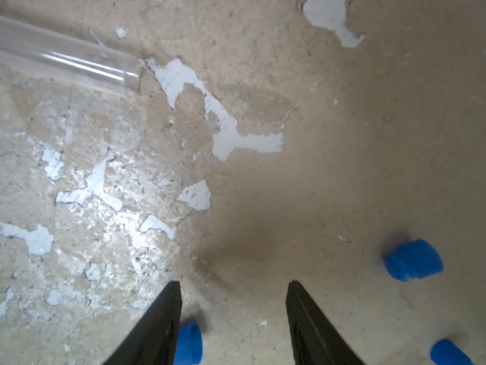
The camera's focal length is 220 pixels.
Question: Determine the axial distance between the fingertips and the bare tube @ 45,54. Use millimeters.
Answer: 33 mm.

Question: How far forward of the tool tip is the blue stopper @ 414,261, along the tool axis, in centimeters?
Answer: 1.4 cm.

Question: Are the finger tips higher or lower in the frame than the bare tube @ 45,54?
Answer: Lower.

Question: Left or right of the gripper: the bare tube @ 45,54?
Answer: Left.

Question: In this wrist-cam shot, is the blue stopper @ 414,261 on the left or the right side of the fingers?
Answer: Right.

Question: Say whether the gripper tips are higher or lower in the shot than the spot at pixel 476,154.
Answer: Lower.

